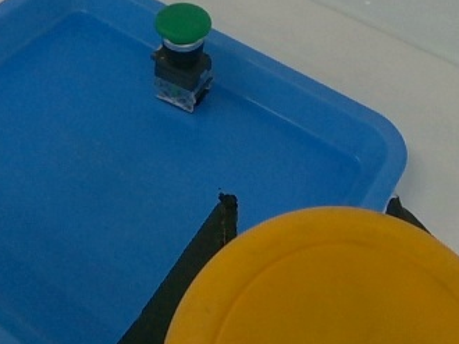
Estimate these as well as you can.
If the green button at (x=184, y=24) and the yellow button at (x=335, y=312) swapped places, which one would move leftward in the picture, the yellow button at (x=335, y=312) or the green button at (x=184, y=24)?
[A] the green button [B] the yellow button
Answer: B
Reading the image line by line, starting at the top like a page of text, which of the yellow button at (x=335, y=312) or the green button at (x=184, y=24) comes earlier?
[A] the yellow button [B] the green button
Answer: B
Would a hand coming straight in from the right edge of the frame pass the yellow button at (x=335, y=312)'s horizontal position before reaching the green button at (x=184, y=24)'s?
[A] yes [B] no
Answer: A
